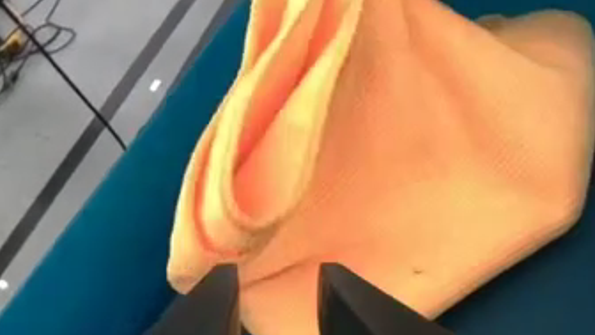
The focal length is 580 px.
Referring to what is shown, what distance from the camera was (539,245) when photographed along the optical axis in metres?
0.208

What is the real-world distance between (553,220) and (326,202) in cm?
7.7

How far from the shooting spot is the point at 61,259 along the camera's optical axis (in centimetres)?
19.5

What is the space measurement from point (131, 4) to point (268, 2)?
1981mm

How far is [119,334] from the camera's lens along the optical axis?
0.215 meters

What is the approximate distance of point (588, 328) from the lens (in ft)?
0.632

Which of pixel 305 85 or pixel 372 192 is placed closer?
pixel 305 85

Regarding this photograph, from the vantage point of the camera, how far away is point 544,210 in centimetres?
20.5

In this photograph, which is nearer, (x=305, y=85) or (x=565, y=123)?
(x=305, y=85)

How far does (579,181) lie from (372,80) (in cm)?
8.1

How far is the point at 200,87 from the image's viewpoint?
0.229 m

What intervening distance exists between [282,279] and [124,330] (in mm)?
69

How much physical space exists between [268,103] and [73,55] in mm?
1954

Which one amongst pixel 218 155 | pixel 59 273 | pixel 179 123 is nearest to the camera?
pixel 218 155

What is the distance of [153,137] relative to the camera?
21.8 cm

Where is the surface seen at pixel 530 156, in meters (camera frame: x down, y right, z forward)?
(-0.003, 0.079, 0.207)

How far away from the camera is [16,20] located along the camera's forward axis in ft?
6.774

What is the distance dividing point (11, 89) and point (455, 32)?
6.689 ft

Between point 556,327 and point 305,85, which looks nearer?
point 305,85

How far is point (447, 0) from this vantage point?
0.872 feet

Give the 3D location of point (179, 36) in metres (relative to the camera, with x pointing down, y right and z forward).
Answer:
(-0.417, -0.379, 1.814)

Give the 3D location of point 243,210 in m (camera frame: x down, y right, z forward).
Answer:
(0.012, -0.016, 0.167)

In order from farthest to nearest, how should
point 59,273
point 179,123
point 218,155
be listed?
point 179,123, point 59,273, point 218,155
